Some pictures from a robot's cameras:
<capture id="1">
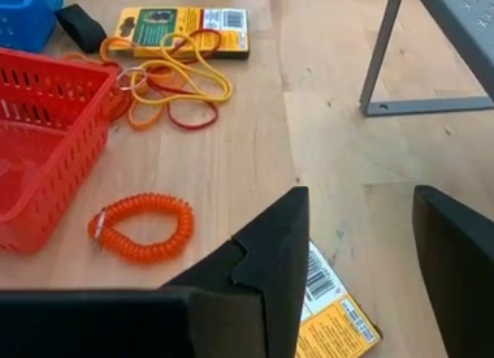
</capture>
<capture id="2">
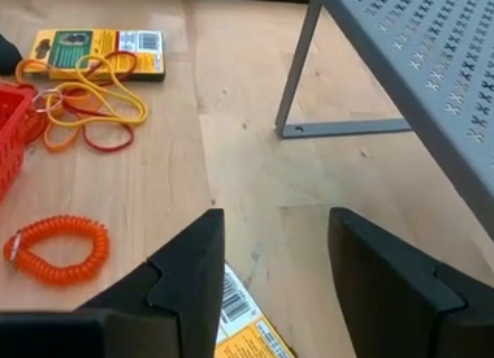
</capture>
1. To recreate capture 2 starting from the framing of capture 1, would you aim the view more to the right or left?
Right.
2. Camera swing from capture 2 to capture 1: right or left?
Left.
